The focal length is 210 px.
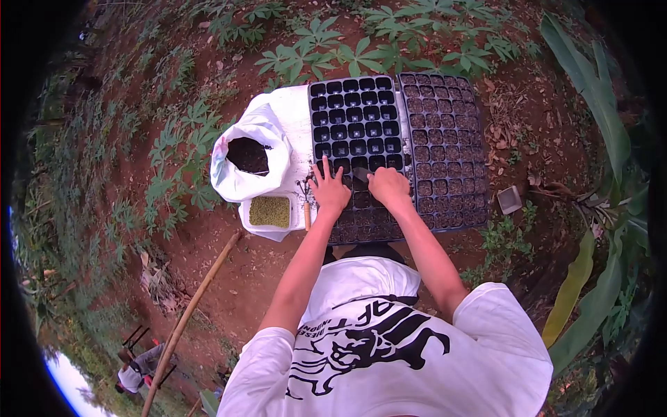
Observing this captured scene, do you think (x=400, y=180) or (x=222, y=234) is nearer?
(x=400, y=180)

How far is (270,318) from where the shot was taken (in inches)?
12.34

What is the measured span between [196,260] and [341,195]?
6.169 ft

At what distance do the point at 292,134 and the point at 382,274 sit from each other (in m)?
0.517

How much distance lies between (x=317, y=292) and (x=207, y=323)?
2.292 m

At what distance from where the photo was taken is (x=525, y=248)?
754 millimetres

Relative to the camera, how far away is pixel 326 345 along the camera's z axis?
0.922 ft

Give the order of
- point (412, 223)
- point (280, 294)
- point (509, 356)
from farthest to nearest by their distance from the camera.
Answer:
point (412, 223)
point (280, 294)
point (509, 356)

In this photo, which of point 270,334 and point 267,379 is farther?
point 270,334

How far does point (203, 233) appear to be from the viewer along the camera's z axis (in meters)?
1.639

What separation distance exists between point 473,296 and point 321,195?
1.353ft

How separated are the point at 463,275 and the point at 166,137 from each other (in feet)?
5.190

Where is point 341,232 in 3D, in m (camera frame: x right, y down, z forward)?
(0.010, 0.056, 0.651)

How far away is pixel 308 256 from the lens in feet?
1.369

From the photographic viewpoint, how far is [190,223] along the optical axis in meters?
1.634

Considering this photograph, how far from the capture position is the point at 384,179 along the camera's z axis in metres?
0.451

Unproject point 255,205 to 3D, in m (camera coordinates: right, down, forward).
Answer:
(-0.280, -0.030, 0.686)

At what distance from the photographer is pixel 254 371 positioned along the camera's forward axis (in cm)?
20.4

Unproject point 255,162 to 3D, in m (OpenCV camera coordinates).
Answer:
(-0.269, -0.170, 0.647)

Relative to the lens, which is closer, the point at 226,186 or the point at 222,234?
the point at 226,186

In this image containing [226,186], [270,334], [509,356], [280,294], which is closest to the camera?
[509,356]

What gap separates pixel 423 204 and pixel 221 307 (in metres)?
2.094

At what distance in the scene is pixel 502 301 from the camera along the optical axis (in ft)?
0.739
